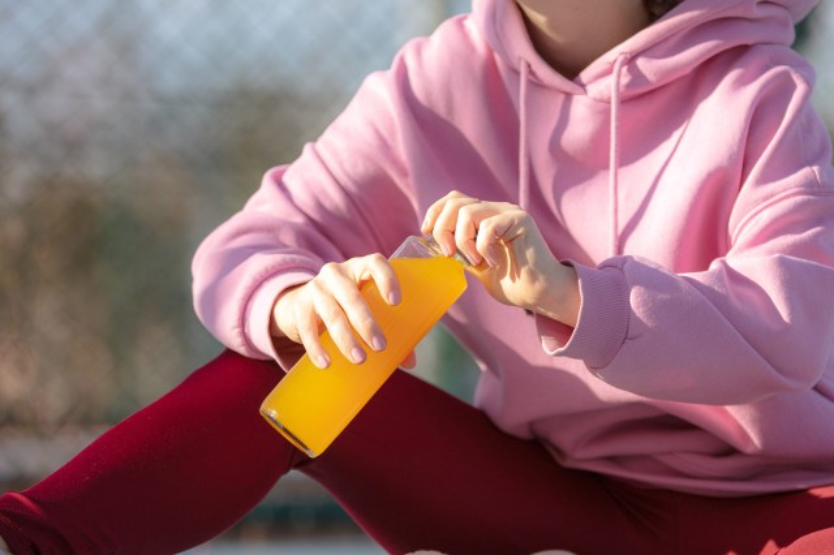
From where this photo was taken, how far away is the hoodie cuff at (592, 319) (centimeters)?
167.5 centimeters
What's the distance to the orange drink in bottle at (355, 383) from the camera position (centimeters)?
168.4 centimeters
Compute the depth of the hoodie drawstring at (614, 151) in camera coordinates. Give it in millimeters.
1939 millimeters
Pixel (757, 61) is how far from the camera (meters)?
1.906 meters
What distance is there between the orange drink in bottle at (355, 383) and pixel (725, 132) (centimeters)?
45.8 centimeters
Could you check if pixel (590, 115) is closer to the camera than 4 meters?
Yes
